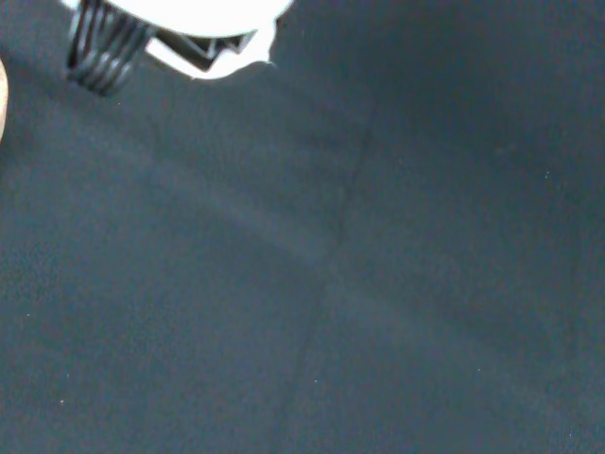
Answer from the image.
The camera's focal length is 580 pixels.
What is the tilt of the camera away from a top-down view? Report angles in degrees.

34

